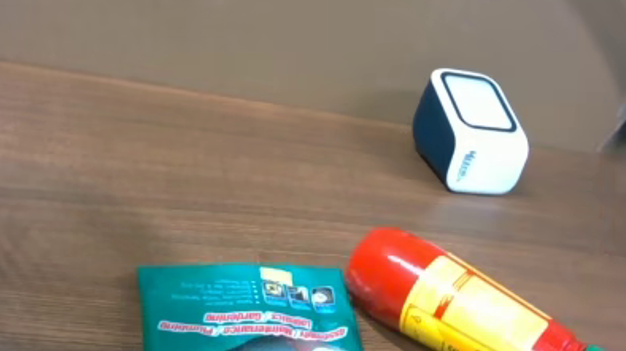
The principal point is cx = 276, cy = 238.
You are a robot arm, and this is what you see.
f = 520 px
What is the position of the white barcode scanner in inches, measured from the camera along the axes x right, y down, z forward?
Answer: (7.5, -4.0, 19.9)
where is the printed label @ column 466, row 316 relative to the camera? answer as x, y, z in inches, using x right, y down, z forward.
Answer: (4.3, 1.8, 11.6)
